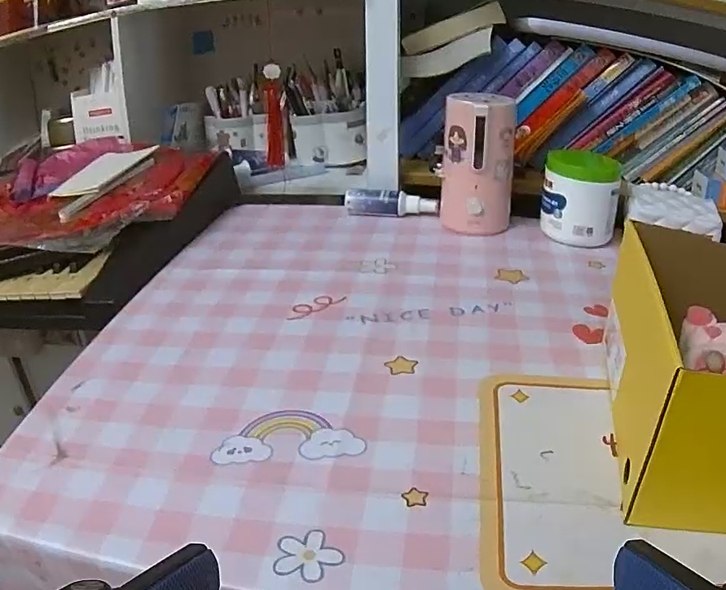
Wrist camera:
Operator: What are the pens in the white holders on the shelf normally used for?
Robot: Writing or drawing
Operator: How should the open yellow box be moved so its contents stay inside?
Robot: Keep it upright and level
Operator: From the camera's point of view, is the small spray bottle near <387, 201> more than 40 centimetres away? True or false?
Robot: True
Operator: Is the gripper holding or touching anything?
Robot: No, the gripper isn't holding or touching anything.
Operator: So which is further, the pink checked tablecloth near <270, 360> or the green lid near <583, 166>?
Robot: The green lid
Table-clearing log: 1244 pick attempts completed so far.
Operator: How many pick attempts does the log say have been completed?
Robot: 1244 pick attempts
